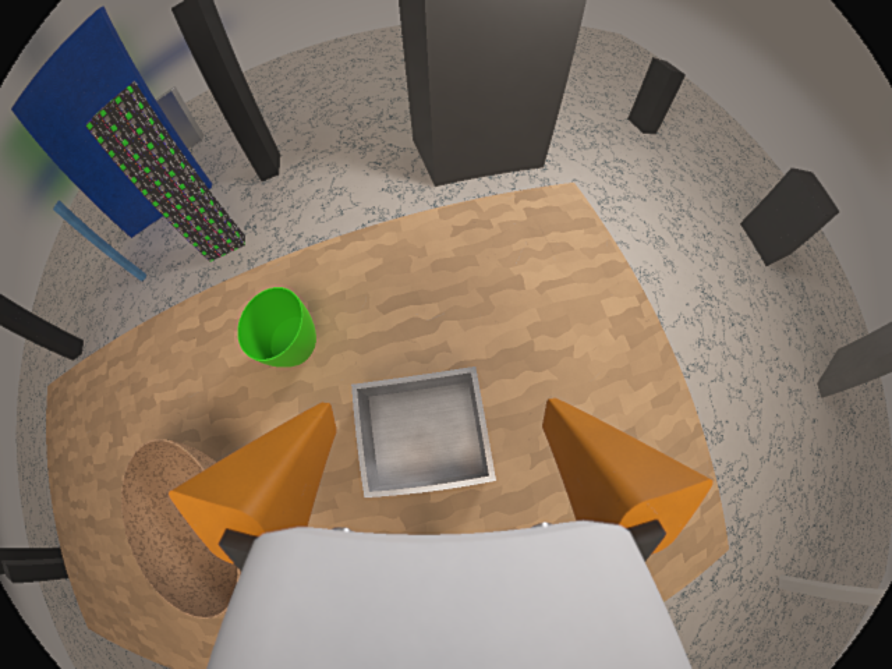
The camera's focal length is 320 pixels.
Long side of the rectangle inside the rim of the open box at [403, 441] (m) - 0.10 metres
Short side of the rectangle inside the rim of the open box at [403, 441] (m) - 0.09 metres
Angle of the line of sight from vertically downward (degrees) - 20°
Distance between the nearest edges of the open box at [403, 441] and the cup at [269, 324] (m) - 0.07 metres
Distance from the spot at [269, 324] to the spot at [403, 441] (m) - 0.20 metres
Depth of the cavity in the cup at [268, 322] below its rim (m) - 0.06 metres
